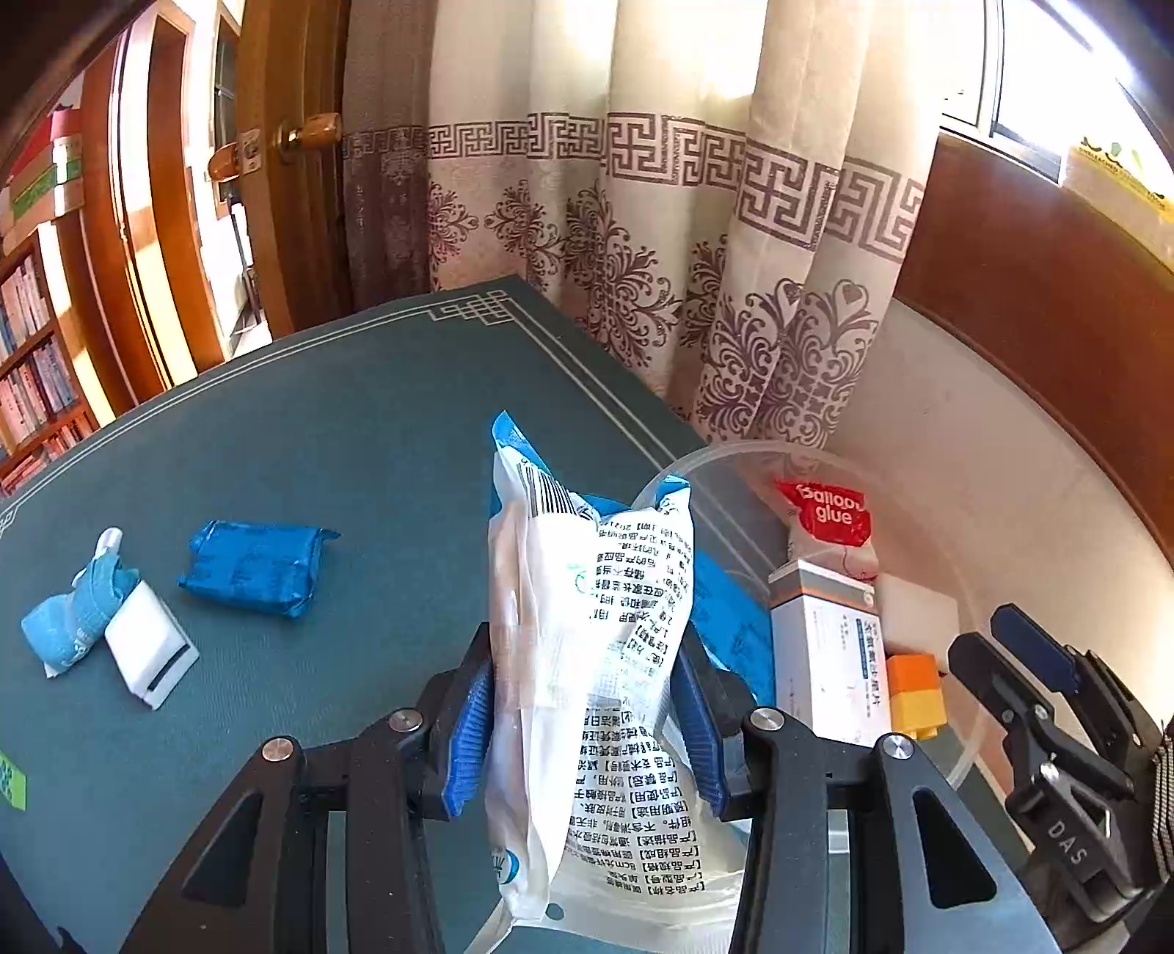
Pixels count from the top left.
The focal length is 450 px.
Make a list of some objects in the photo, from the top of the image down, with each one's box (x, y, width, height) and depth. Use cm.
clear plastic bowl: [634, 441, 356, 346], 25.6 cm
red balloon glue packet: [773, 478, 105, 102], 23.2 cm
blue packet: [582, 495, 194, 210], 16.9 cm
blue packet: [178, 521, 162, 97], 18.0 cm
white medicine box: [768, 560, 124, 187], 16.0 cm
white eraser: [875, 572, 85, 101], 18.9 cm
orange and yellow block: [886, 654, 62, 86], 15.5 cm

